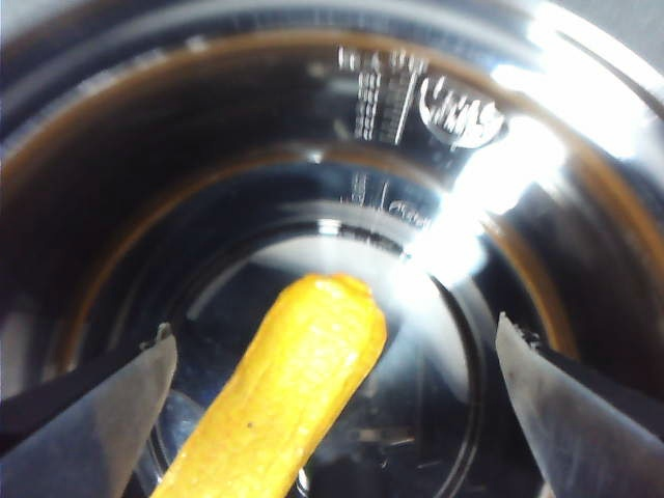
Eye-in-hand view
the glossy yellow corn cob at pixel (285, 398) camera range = 0.144 m
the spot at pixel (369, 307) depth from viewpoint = 0.152 m
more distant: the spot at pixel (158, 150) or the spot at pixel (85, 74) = the spot at pixel (158, 150)
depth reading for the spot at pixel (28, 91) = 0.124 m
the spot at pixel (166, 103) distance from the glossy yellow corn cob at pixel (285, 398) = 0.099 m
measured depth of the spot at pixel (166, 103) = 0.145 m
